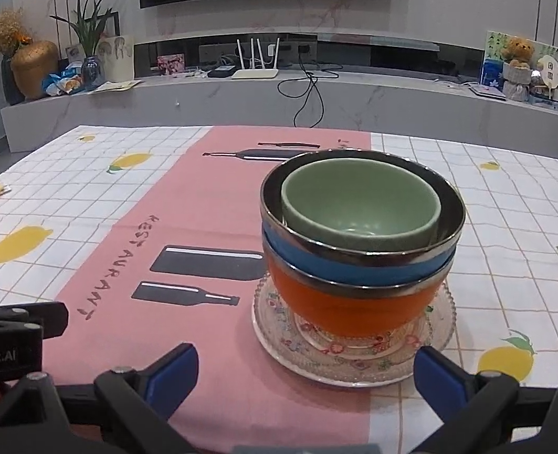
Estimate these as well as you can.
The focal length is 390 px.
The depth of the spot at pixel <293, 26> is 166 centimetres.
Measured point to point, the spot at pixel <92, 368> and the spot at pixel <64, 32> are 229 centimetres apart.
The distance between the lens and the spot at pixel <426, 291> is 21 centimetres.
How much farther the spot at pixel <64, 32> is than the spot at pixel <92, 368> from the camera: 157 centimetres.
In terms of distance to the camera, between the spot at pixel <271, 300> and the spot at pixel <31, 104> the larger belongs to the spot at pixel <31, 104>.
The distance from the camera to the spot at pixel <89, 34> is 170 centimetres.
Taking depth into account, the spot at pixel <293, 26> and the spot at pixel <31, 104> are 149 centimetres apart.
